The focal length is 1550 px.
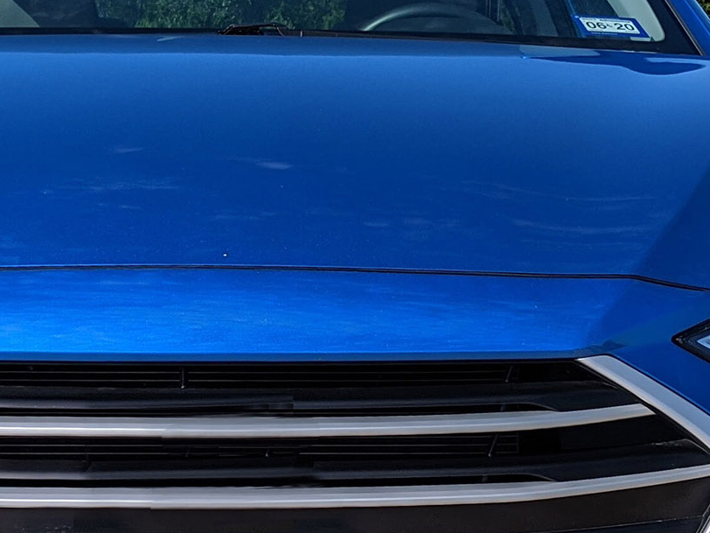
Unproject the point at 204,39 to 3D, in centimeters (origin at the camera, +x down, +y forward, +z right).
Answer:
(-38, 263, -26)

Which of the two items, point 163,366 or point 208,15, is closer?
point 163,366

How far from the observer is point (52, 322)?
1.56 metres

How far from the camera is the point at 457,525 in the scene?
159 cm

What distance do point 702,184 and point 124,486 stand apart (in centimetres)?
86

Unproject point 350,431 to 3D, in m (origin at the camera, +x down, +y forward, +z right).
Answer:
(0.17, 1.56, 0.00)

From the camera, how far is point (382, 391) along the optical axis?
160 cm

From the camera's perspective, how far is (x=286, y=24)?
291 cm

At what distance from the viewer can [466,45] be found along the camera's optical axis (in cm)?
269

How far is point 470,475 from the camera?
1599 mm

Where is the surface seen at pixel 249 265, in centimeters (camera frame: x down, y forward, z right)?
(0, 167, -11)

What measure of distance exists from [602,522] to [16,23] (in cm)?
174

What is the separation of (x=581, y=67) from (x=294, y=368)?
1.09 m

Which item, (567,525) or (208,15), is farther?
(208,15)

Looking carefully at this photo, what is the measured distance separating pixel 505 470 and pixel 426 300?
194 millimetres

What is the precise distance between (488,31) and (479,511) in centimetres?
153

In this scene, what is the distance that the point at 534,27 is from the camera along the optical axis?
2.99 meters

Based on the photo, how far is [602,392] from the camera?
163 centimetres

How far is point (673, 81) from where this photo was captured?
2472 mm

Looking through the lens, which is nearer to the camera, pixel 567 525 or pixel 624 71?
pixel 567 525

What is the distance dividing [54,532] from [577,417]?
55 cm
